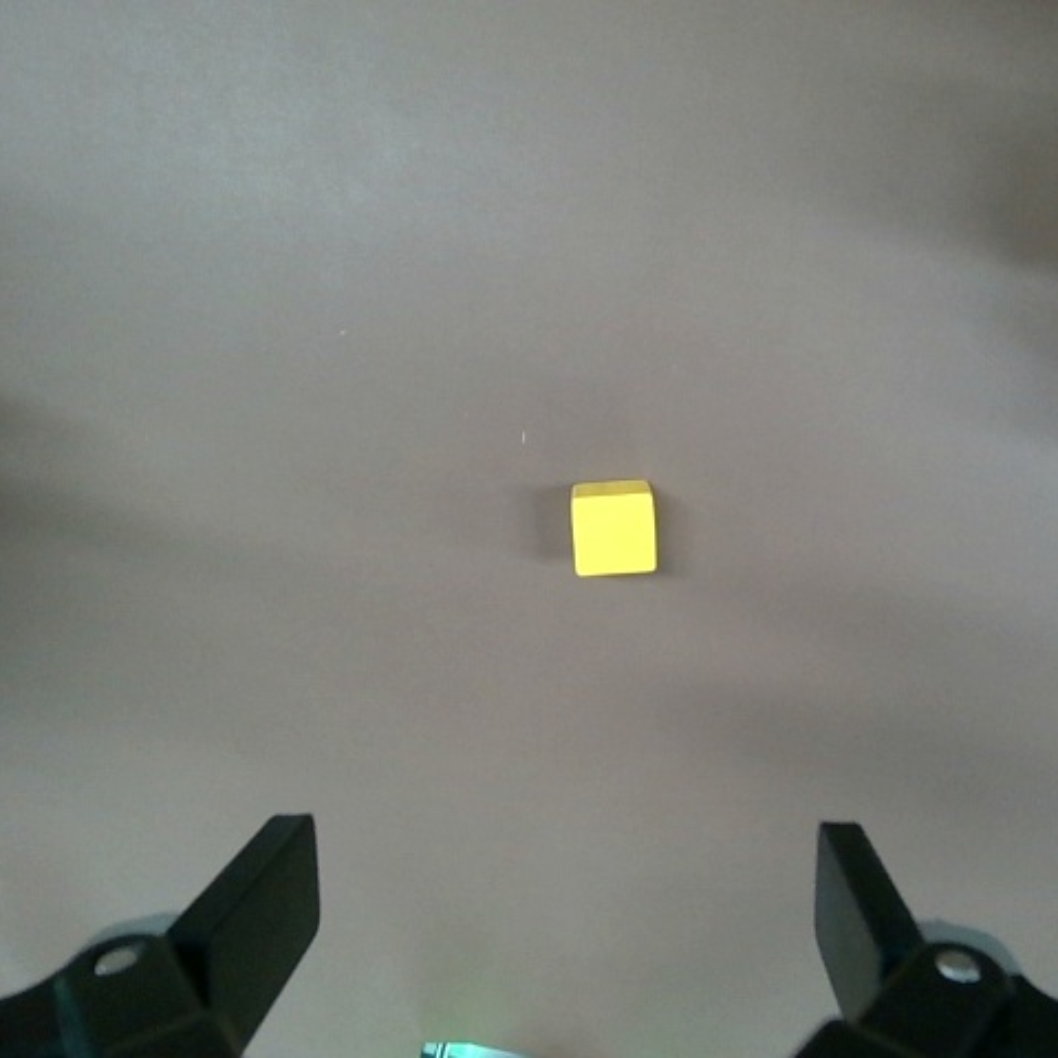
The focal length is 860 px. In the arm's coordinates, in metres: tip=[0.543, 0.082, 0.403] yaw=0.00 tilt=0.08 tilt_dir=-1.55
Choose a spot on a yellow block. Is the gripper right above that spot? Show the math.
Yellow block: at (613, 512)
Going straight down, the gripper lands at: (606, 512)
Offset right in the image ≈ 0.005 m
Offset up in the image ≈ 0.000 m
Image right, in the arm's axes = (cos(yaw), sin(yaw)) = (cos(0.00), sin(0.00)) = (1.000, 0.000)
Image up, in the arm's axes = (-sin(yaw), cos(yaw)) = (0.000, 1.000)
Move = offset right × image right + offset up × image up = 0.005 × (1.000, 0.000) + 0.000 × (0.000, 1.000) = (0.005, 0.000) m
Goal = tip + move = (0.543, 0.082) + (0.005, 0.000) = (0.548, 0.082) m
Length of the move = √(0.005² + 0.000²) = 0.005 m
Lined up (within 0.02 m)? 0.005 < 0.02, so yes
